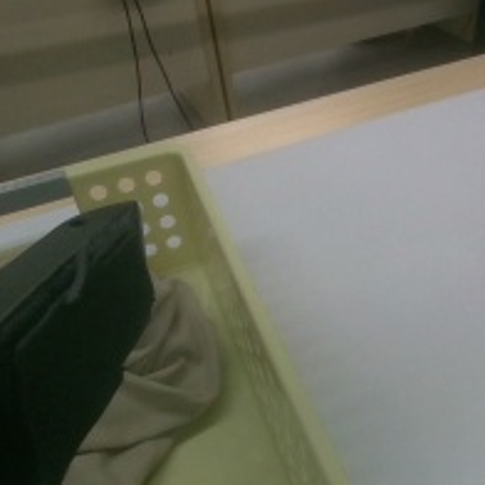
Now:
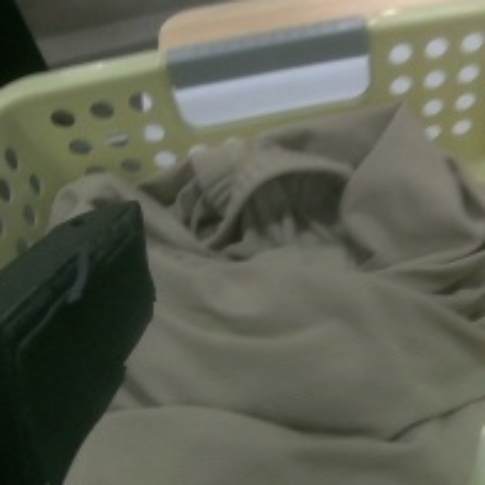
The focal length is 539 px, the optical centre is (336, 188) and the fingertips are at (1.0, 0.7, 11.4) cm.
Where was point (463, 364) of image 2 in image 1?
[134, 411]
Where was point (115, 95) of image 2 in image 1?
out of view
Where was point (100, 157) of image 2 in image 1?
out of view
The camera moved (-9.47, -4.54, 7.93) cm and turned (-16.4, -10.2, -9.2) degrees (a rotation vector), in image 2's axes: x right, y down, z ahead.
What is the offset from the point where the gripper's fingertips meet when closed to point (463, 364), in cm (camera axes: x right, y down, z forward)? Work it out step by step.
Same point in image 1: (134, 411)
Lens distortion: small
Corrected for the turn = (134, 411) rotated by (16.4, 10.2, 9.2) degrees = (229, 216)
Parallax in x = 229 - 463 = -234 px
Pixels from centre = 229 - 336 = -107 px
Depth = (focal length * move right - pixels from centre * move ahead) / parallax = (539 * (-9.47) - (-107) * 7.93) / (-234) = (-5104.33 - (-848.51)) / (-234) = -4255.82 / (-234) = 18.2 cm
Right of the camera = (x - centre x) * depth / focal length = (463 - 336) * 18.2 / 539 = 4.3 cm
Down from the camera = (y - centre y) * depth / focal length = (364 - 188) * 18.2 / 539 = 5.9 cm
Offset = (right, down, depth) - fingertips = (4.3, 5.9, 18.2) - (1.0, 0.7, 11.4) = (3.3, 5.2, 6.8) cm
Would the fingertips close on that exact spot? no
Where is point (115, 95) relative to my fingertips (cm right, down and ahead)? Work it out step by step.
Same point in image 1: out of view, so can't triangulate
Estimated depth ~ 20.4 cm
Right of the camera = (x - centre x) * depth / focal length = (115 - 336) * 20.4 / 539 = -8.4 cm
Down from the camera = (y - centre y) * depth / focal length = (95 - 188) * 20.4 / 539 = -3.5 cm
Offset = (right, down, depth) - fingertips = (-8.4, -3.5, 20.4) - (1.0, 0.7, 11.4) = (-9.4, -4.2, 9.0) cm
Would the fingertips close on that exact spot? no
